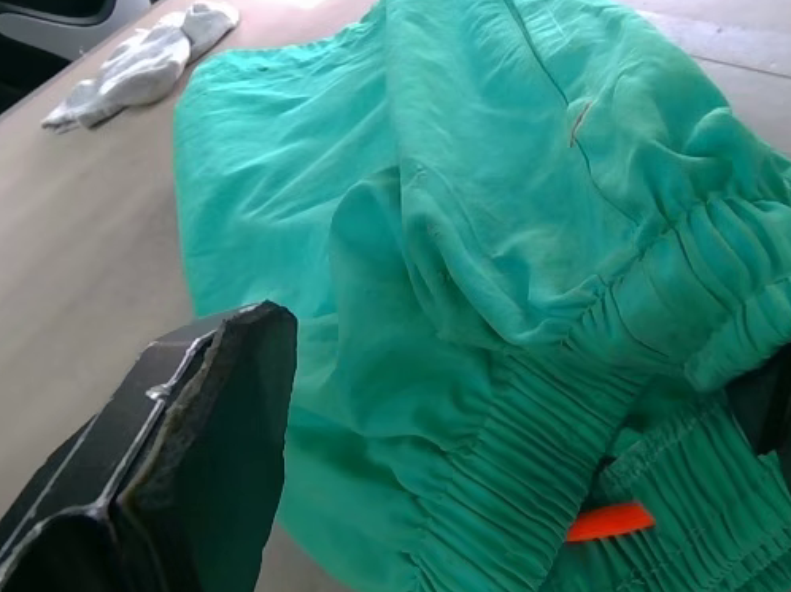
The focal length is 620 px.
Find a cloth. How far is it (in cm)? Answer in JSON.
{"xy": [143, 67], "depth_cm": 47.4}
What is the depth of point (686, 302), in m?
0.083
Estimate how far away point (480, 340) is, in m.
0.116
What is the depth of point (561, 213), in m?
0.116
